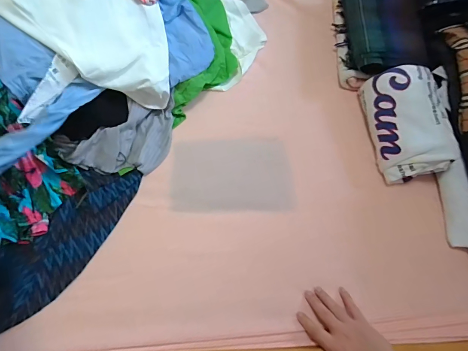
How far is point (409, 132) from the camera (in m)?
0.670
